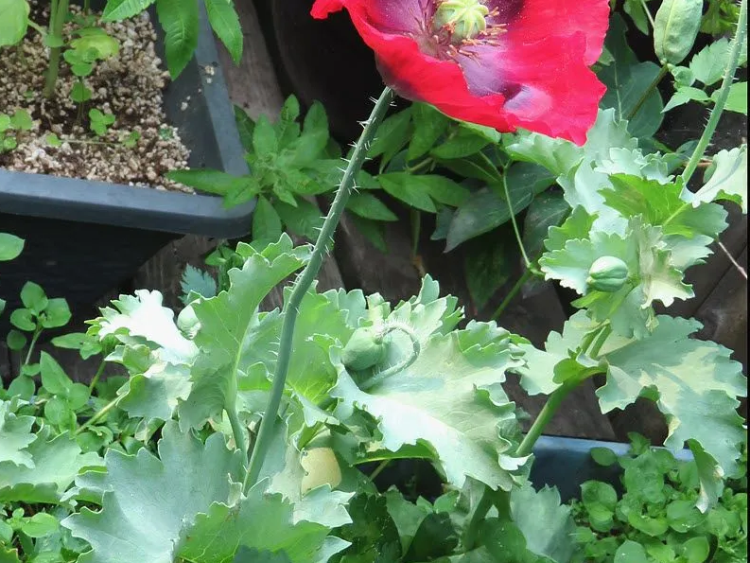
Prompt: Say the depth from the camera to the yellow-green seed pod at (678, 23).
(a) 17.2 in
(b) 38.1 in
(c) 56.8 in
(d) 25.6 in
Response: d

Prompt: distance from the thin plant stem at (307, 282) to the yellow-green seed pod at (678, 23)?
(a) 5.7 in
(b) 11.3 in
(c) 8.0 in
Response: c

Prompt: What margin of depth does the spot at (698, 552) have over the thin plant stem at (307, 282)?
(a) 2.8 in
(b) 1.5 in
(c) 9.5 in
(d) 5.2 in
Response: c

